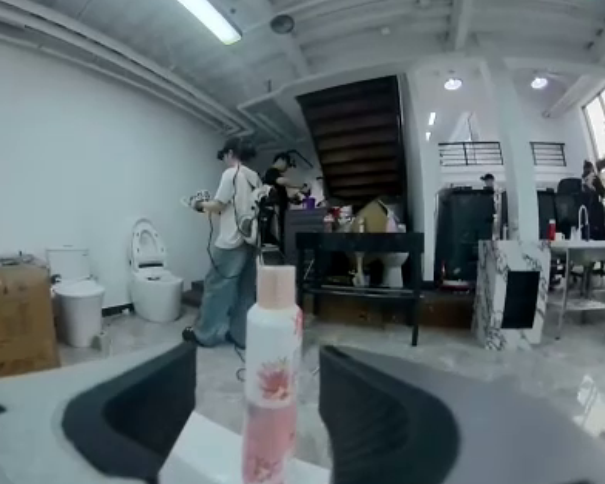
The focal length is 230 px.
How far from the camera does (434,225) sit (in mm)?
2346

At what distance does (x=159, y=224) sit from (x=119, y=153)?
95.0 centimetres

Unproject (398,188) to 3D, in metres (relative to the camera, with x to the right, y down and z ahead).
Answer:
(1.615, -0.871, 3.748)

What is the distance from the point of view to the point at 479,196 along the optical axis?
2.105 metres

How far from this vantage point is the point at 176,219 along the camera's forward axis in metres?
2.725

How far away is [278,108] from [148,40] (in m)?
1.865

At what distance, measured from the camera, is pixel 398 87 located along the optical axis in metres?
2.733

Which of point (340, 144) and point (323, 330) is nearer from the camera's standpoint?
point (323, 330)

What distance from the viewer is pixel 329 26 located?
184.9 cm

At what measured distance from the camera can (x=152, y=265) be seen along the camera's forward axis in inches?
87.24

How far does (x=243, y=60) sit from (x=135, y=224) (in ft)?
7.466

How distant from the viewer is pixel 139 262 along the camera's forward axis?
2.073 metres

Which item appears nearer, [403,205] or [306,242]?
[306,242]

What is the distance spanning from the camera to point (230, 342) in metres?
1.763

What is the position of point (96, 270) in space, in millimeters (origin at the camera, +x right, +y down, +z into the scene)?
(-2004, 301, 1771)

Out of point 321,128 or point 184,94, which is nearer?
point 184,94

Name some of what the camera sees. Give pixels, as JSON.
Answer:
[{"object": "bottle", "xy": [272, 383]}]

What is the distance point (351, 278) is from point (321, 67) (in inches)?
95.68
